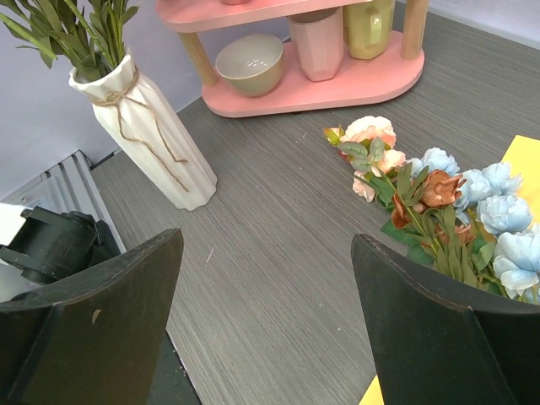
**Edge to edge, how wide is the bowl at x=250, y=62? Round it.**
11cm

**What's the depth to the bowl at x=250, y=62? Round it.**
57cm

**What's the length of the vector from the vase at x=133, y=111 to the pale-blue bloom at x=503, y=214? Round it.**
40cm

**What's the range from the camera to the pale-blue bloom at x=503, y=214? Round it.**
33cm

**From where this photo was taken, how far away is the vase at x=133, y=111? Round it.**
36cm

